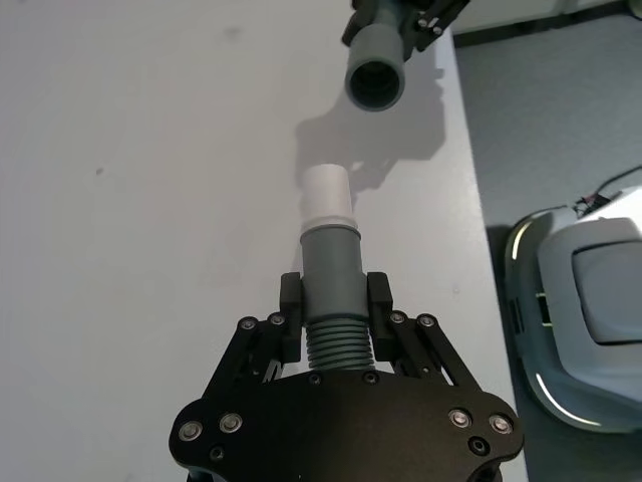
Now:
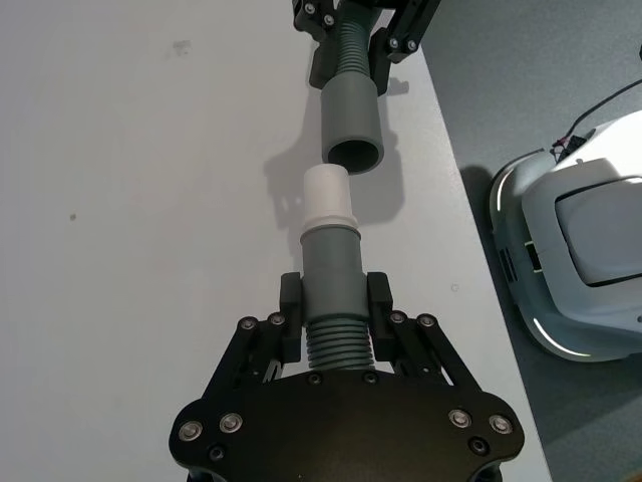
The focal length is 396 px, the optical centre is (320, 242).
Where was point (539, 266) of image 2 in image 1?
[548, 320]
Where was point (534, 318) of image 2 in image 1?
[537, 374]
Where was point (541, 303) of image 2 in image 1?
[546, 359]
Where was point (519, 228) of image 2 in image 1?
[532, 279]
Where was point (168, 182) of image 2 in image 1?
[196, 151]
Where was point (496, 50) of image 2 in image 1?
[530, 106]
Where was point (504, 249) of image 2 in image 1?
[514, 299]
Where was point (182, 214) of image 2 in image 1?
[204, 182]
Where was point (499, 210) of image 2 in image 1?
[514, 259]
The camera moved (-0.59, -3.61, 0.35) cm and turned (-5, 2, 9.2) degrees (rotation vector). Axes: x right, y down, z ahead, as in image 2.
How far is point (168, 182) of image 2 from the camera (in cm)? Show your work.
Same point in image 1: (196, 151)
Lens distortion: small
With the camera's turn undone = (196, 151) rotated by (5, -2, -9.2) degrees = (161, 136)
Shift in y = 136 - 182 = -46 px
Pixels from centre = 136 - 242 = -106 px
Depth = (focal length * move down - pixels from centre * move ahead) / shift = (396 * (-3.61) - (-106) * 0.35) / (-46) = (-1429.56 - (-37.1)) / (-46) = -1392.46 / (-46) = 30.3 cm
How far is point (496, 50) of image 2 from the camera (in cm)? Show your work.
Same point in image 1: (530, 106)
Lens distortion: small
With the camera's turn undone = (530, 106) rotated by (5, -2, -9.2) degrees = (493, 37)
Shift in y = 37 - 50 = -13 px
Pixels from centre = 37 - 242 = -205 px
Depth = (focal length * move down - pixels from centre * move ahead) / shift = (396 * (-3.61) - (-205) * 0.35) / (-13) = (-1429.56 - (-71.75)) / (-13) = -1357.81 / (-13) = 104.4 cm
